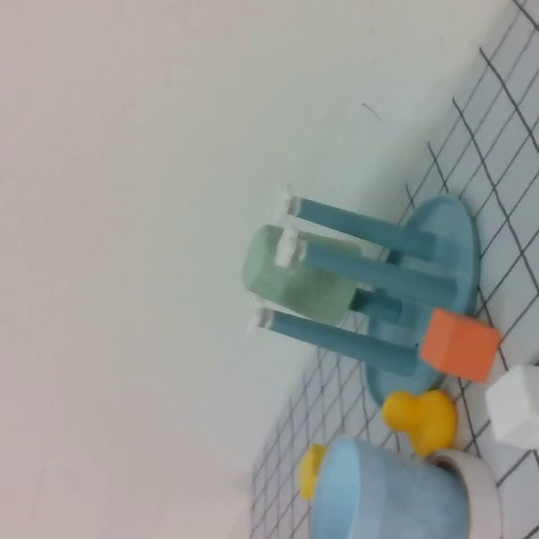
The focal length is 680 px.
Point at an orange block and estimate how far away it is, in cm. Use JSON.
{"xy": [460, 347], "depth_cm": 39.4}
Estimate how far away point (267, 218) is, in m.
0.619
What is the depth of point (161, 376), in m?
0.742
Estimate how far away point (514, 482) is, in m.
0.354
